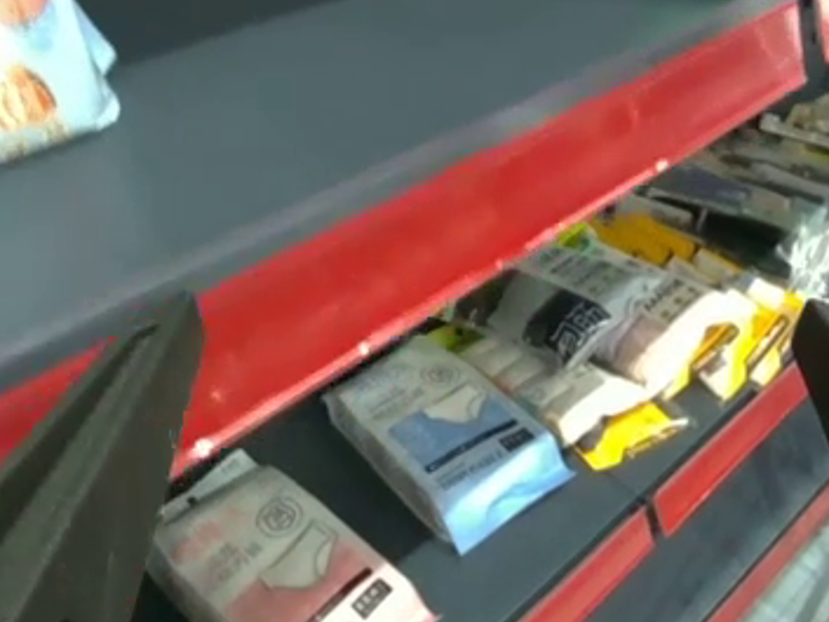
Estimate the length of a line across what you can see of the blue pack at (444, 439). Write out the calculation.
Real size ≈ 12.7 cm
Opposite edges: (396, 488), (497, 387)
Apparent size = √((497 - 396)² + (488 - 387)²) = 143 px
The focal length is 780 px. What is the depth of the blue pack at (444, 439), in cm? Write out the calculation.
Distance = focal length · real size / apparent size = 780 · 12.7 / 143 = 69.3 cm
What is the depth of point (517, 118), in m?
0.266
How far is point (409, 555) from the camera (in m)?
0.617
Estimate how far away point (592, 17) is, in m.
0.328
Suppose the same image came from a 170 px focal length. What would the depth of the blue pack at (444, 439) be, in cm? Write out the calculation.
Distance = focal length · real size / apparent size = 170 · 12.7 / 143 = 15.1 cm
